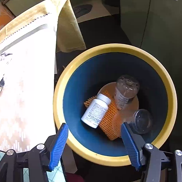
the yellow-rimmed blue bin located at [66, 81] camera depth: 210 millimetres
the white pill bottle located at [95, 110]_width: 46 millimetres
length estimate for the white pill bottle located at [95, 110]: 84 millimetres
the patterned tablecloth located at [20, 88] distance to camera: 169 millimetres
